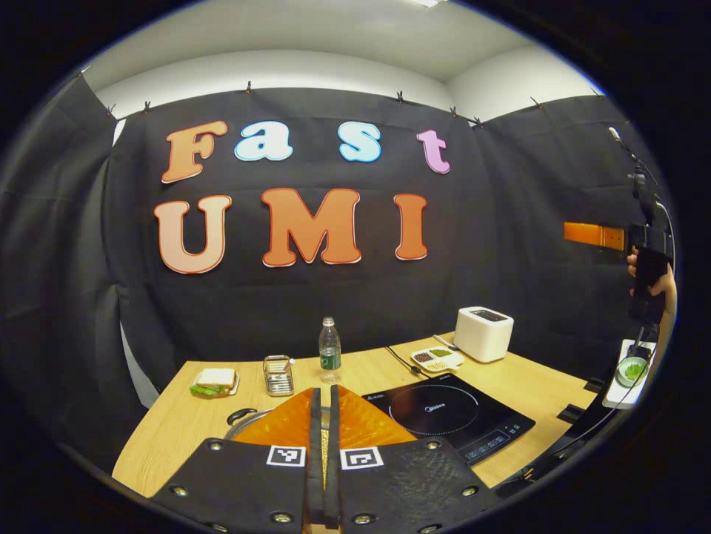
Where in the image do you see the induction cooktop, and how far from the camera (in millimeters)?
[447, 411], 393 millimeters

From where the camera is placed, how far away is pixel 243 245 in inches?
30.12

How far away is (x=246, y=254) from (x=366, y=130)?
782mm

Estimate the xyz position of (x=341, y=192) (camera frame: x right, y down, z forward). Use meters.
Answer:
(-0.049, -0.321, 0.858)

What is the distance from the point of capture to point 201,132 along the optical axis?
2.192 feet

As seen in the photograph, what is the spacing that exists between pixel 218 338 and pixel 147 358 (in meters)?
0.37

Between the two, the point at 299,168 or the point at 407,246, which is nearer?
the point at 299,168

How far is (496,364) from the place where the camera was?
0.62 metres

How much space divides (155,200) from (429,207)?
3.799ft

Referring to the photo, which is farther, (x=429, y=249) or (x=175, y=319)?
(x=429, y=249)

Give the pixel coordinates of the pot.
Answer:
(242, 422)

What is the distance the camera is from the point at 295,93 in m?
0.79

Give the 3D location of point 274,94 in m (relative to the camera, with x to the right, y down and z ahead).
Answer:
(-0.329, -0.902, 0.757)

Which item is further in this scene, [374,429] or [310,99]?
[310,99]

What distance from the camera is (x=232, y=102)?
698mm

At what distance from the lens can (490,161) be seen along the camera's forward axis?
110.6 cm

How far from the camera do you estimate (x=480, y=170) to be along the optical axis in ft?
3.71

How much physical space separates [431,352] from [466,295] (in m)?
0.48

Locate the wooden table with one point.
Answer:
[521,375]

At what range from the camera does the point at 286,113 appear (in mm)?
781
